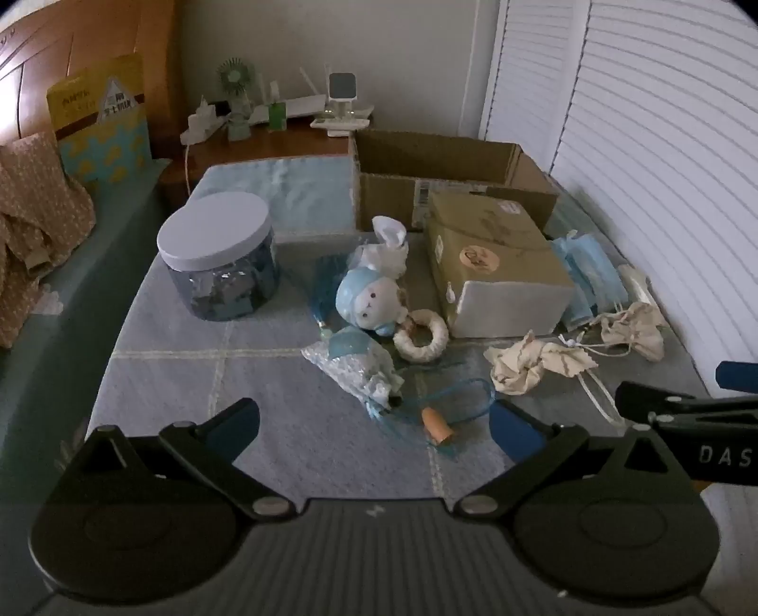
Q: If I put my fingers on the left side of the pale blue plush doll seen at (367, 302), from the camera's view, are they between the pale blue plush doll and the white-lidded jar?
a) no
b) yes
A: b
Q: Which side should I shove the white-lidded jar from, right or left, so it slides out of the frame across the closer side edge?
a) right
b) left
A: a
